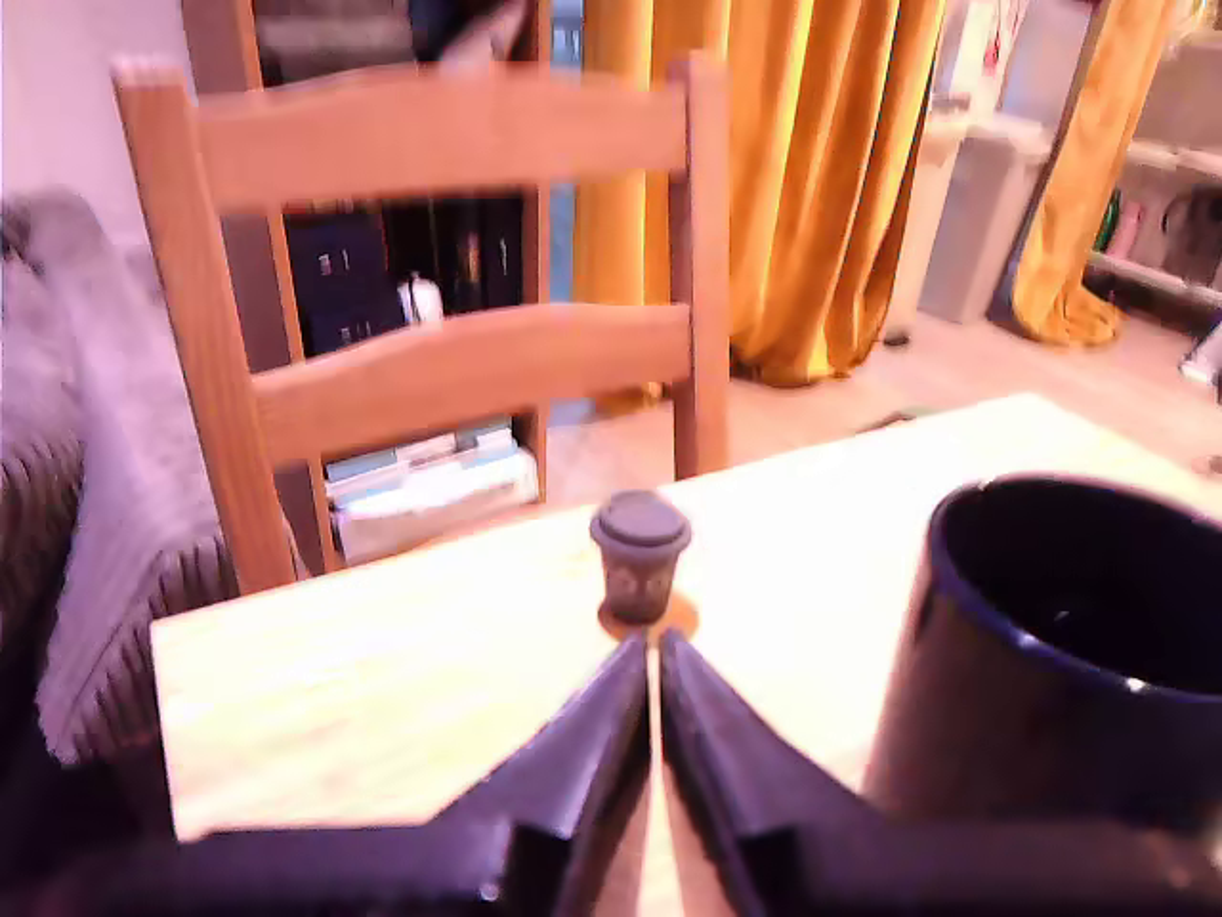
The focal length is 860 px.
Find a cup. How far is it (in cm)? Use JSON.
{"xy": [642, 535], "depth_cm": 29.1}
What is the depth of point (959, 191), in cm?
240.0
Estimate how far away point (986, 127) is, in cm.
231.4
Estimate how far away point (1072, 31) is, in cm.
221.7
